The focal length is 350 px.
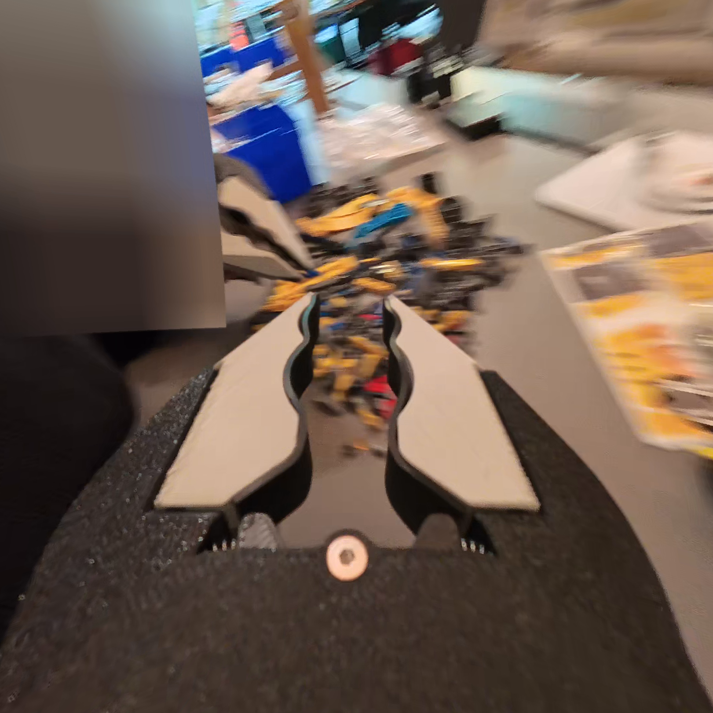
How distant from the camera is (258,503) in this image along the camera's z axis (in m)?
0.067

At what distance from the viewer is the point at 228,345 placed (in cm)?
37.0

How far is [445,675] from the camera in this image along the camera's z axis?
0.145ft

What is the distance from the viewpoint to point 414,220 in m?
0.422

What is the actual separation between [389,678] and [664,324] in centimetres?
29.8

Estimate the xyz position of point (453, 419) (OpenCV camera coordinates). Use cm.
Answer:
(2.2, 1.4, 8.1)

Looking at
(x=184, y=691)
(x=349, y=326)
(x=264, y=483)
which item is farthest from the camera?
(x=349, y=326)

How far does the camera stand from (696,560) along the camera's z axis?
173 millimetres

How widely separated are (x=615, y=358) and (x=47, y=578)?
0.292 metres

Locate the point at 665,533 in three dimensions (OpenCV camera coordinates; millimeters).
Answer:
(151, 86, 181)

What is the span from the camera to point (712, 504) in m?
0.183

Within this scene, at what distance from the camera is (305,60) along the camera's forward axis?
2.500 ft

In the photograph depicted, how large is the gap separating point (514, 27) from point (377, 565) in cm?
41.8

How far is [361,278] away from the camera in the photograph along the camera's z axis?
362mm

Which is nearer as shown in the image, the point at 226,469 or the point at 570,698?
the point at 570,698

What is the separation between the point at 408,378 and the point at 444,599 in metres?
0.053

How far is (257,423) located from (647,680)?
7.1cm

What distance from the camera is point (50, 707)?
42 mm

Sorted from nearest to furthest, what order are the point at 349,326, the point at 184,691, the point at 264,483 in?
1. the point at 184,691
2. the point at 264,483
3. the point at 349,326

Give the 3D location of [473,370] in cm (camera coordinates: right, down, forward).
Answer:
(3.1, 0.3, 9.5)

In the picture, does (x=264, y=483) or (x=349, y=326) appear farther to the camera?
(x=349, y=326)

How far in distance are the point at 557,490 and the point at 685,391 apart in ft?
0.722
